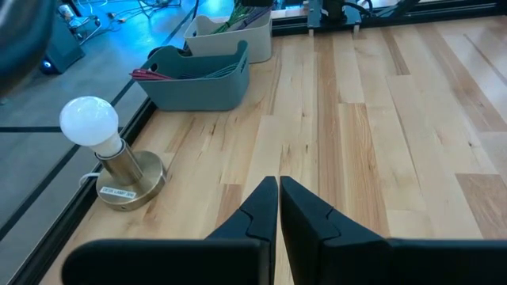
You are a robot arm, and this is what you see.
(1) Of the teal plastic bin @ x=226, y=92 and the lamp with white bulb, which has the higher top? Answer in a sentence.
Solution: Of the teal plastic bin @ x=226, y=92 and the lamp with white bulb, the lamp with white bulb is taller.
